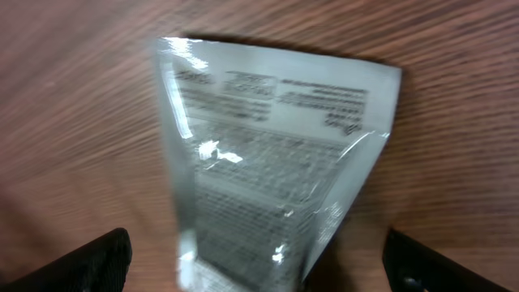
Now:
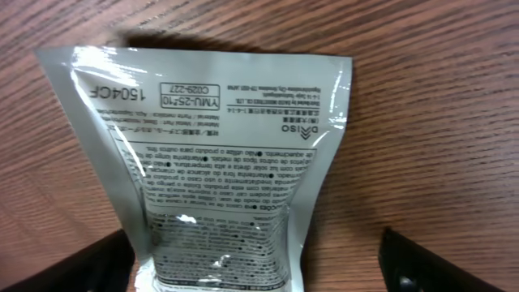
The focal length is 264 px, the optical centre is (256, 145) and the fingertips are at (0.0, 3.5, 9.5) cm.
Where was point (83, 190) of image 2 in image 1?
[147, 179]
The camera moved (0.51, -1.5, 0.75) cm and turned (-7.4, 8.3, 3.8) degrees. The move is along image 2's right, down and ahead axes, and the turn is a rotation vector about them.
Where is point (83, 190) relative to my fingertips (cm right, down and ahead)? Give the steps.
Match in image 1: (147, 179)
Lens distortion: small
With the camera's turn undone = (147, 179) rotated by (7.4, -8.3, -3.8) degrees = (102, 155)
Disparity in y = 155 − 190 = -35 px
Pixels from centre = 155 − 145 = 10 px
Depth = (focal length × move down − pixels from centre × move ahead) / disparity = (264 × (-1.5) − 10 × 0.75) / (-35) = (-396 − 7.5) / (-35) = -403.5 / (-35) = 11.5 cm
Right of the camera ≈ -7.7 cm
Down from the camera ≈ 2.0 cm
Offset = (right, down, depth) − fingertips = (-7.7, 2.0, 11.5) − (0.0, 3.5, 9.5) = (-7.7, -1.5, 2.0) cm
Between the fingers? no
